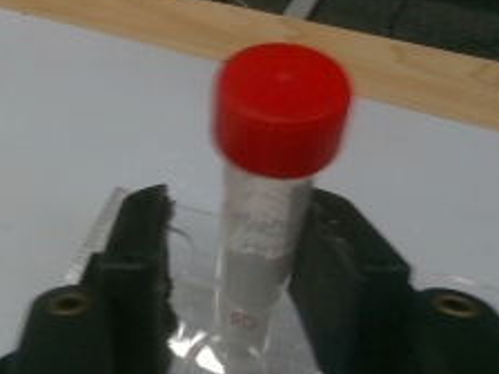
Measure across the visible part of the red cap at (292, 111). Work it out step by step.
Physical size ≈ 1.9 cm
Edge pixels: (214, 111), (346, 111)
Size in the image = 346 − 214 = 132 px
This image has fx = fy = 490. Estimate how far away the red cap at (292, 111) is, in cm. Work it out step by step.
Depth = focal length × physical size / size in the image = 490 × 1.9 / 132 = 7.1 cm
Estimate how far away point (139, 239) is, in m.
0.09
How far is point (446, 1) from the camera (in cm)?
151.0
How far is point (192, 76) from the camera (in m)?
0.28
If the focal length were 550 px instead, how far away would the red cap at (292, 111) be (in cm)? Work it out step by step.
Depth = focal length × physical size / size in the image = 550 × 1.9 / 132 = 7.9 cm
